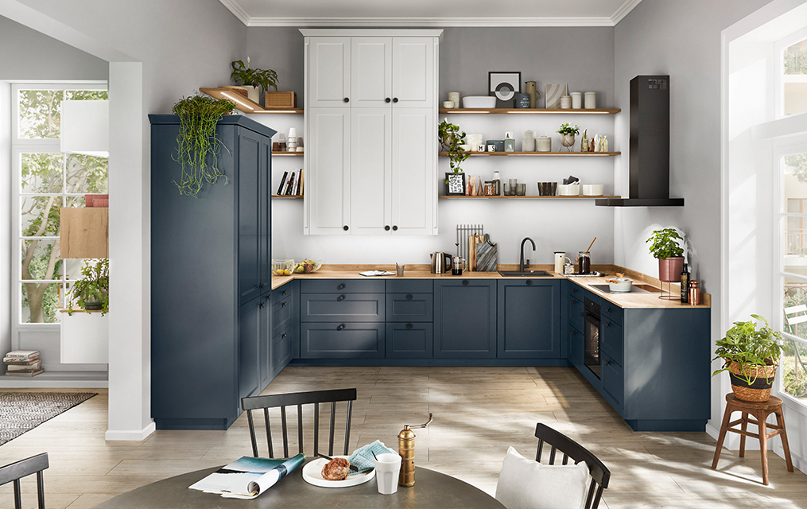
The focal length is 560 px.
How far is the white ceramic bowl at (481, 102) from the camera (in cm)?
558.2
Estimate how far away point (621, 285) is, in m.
4.395
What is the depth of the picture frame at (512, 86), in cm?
571.1
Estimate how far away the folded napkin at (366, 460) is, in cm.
174.4
